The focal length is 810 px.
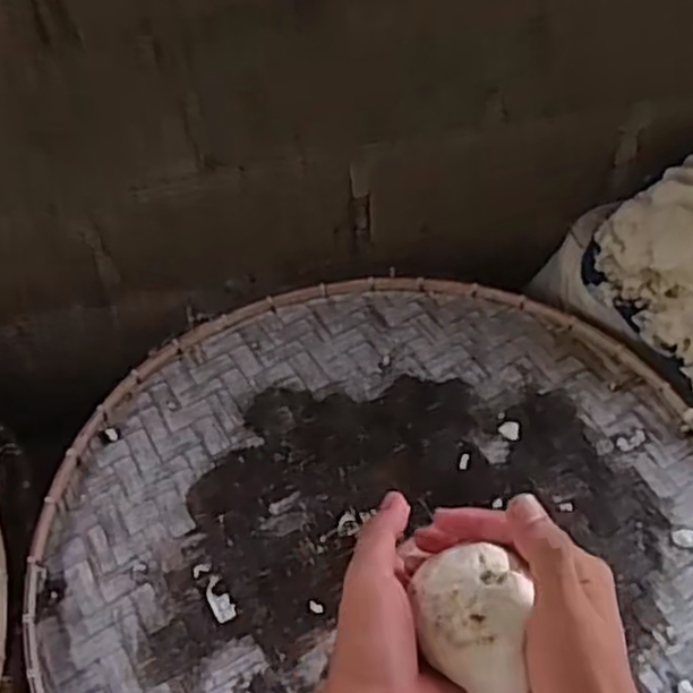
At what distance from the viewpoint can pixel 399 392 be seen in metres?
0.925

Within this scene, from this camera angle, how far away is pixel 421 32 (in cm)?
82.9

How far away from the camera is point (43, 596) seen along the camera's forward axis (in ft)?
2.540

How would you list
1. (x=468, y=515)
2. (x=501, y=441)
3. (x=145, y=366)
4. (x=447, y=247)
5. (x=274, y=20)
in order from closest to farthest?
(x=468, y=515) < (x=274, y=20) < (x=501, y=441) < (x=145, y=366) < (x=447, y=247)

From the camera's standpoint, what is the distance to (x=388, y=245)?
3.466 ft

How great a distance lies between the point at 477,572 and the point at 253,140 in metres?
0.615

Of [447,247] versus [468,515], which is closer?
[468,515]

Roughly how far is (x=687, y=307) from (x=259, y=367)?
47.8 cm

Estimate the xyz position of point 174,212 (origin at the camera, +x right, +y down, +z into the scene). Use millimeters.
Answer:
(-198, -152, 955)

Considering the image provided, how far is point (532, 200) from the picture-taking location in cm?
103.5

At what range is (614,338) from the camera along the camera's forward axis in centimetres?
94.4

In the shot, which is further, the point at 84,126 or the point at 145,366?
the point at 145,366

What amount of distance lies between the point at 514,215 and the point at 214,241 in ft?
1.230

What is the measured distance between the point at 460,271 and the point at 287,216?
26.0 cm

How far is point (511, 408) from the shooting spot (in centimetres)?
89.7

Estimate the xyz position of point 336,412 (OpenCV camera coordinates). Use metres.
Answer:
(-0.011, 0.076, 0.912)

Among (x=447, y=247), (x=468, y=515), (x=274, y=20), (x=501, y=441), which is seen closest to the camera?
(x=468, y=515)

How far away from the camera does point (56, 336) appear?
108.3cm

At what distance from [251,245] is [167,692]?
53.5cm

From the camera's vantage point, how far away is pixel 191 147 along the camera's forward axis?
884mm

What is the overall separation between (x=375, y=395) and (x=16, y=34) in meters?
0.495

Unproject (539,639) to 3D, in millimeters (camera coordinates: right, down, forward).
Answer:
(93, 141, 381)

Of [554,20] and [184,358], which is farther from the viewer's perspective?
[184,358]
